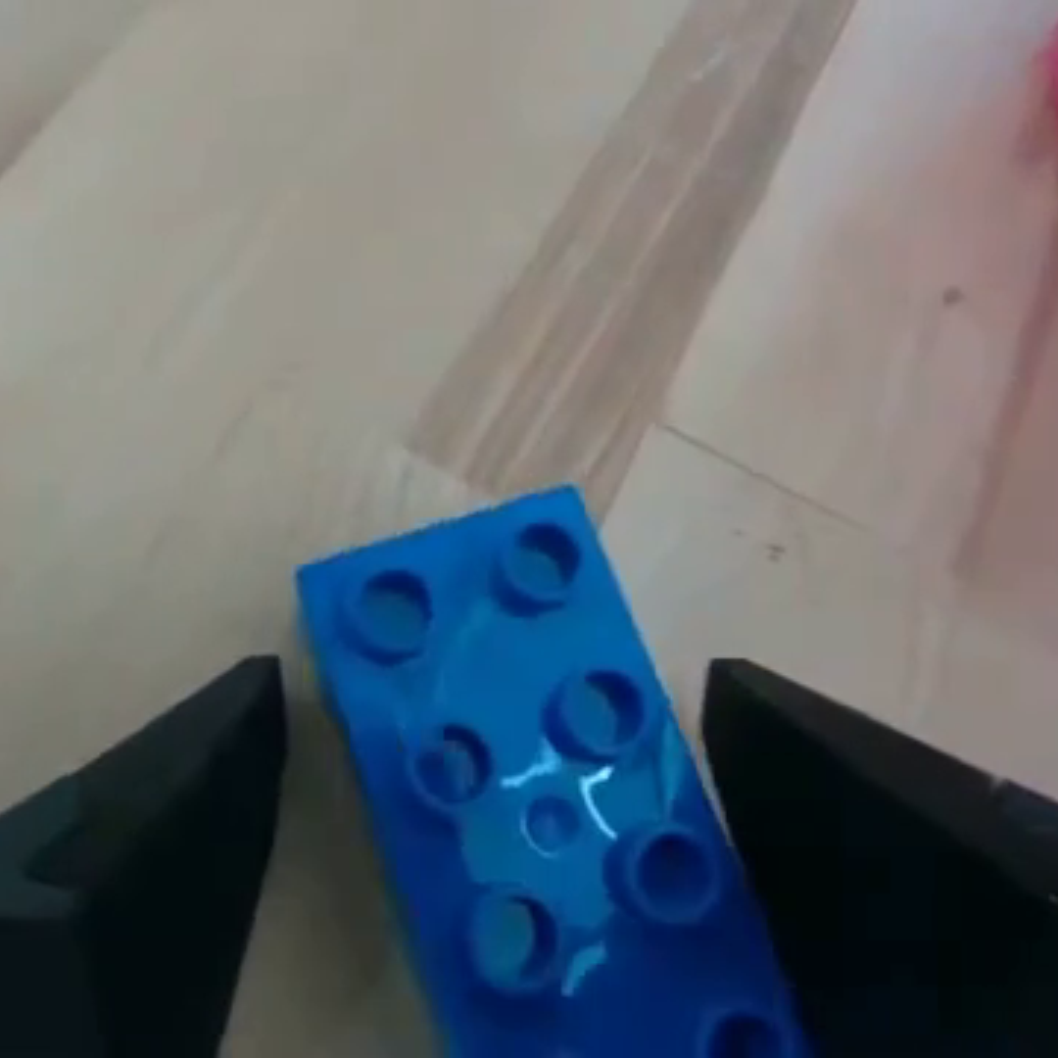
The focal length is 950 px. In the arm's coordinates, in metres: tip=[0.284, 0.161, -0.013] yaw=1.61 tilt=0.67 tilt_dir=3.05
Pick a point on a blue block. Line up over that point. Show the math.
Blue block: at (542, 762)
Where the gripper would land: (493, 697)
Gap right in the image ~ 0.001 m
Gap up in the image ~ -0.009 m
Image right, in the arm's axes = (cos(yaw), sin(yaw)) = (cos(1.61), sin(1.61)) = (-0.039, 0.999)
Image up, in the arm's axes = (-sin(yaw), cos(yaw)) = (-0.999, -0.039)
Move = gap right * image right + gap up * image up = 0.001 * (-0.039, 0.999) + (-0.009) * (-0.999, -0.039) = (0.009, 0.001) m
Goal = tip + move = (0.284, 0.161) + (0.009, 0.001) = (0.293, 0.162) m
Length of the move = sqrt(0.009**2 + 0.001**2) = 0.009 m
Already lined up (within 0.02 m)? 0.009 < 0.02, so yes
